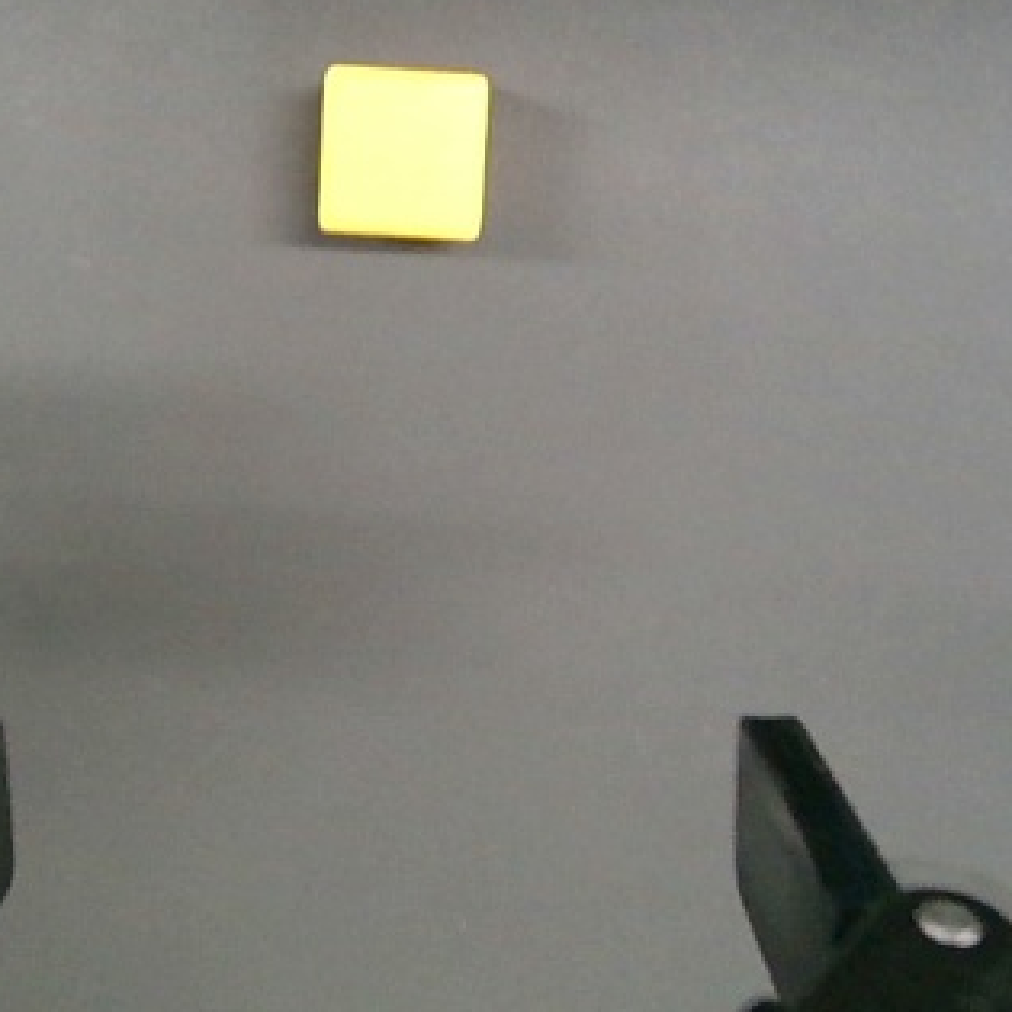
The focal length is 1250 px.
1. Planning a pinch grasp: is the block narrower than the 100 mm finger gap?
yep
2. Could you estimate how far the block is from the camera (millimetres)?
Its depth is about 377 mm.
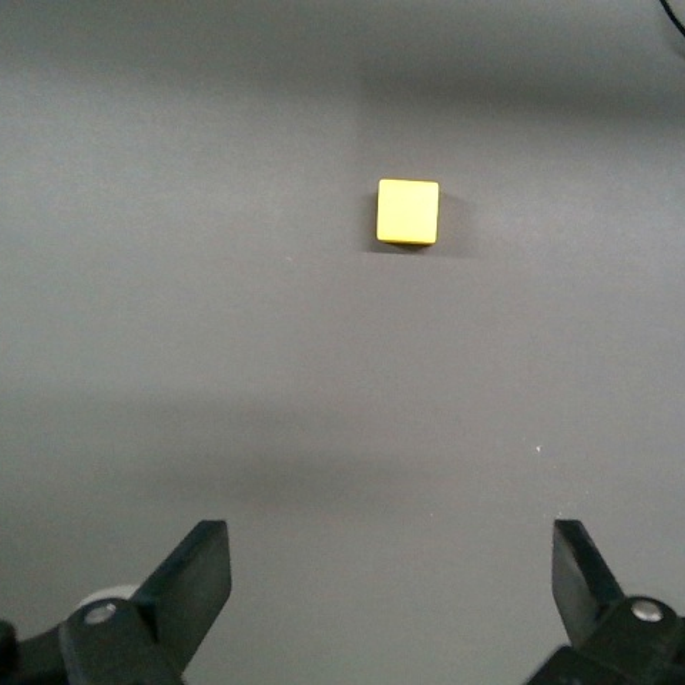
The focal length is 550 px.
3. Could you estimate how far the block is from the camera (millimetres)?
Its depth is about 460 mm.
